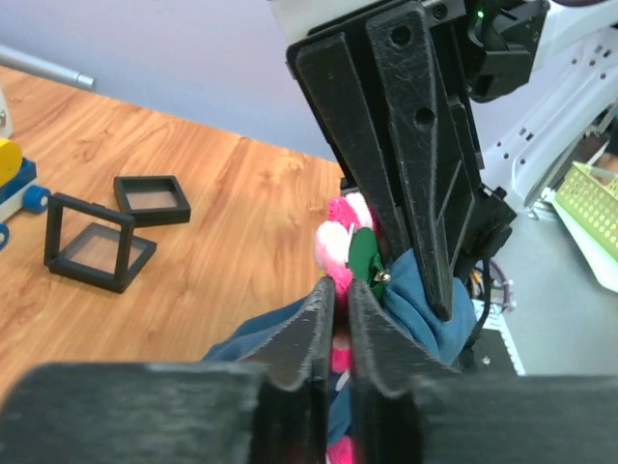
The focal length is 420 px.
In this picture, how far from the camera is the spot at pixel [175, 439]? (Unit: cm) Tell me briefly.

Roughly 3.1 cm from the viewpoint.

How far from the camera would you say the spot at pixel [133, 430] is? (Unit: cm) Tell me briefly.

3.2 cm.

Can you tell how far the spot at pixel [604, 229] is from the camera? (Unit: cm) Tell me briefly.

Its depth is about 73.5 cm.

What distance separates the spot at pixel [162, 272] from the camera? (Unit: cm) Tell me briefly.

The depth is 43.5 cm.

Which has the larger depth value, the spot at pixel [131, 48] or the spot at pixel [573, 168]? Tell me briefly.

The spot at pixel [573, 168] is farther.

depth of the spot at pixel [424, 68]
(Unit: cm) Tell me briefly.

Around 15.7 cm.

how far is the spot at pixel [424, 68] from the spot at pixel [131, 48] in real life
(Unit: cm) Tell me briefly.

Best guess: 66.1 cm.

